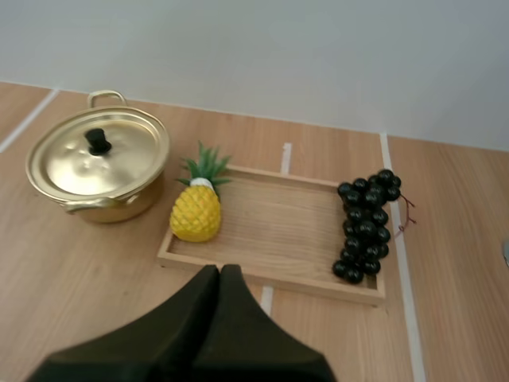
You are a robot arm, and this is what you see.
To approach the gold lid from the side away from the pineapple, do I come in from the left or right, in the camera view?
Left
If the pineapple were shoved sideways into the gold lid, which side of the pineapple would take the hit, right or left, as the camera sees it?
Left
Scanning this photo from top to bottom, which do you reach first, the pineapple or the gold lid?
The gold lid
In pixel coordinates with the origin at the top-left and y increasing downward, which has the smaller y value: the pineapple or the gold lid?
The gold lid
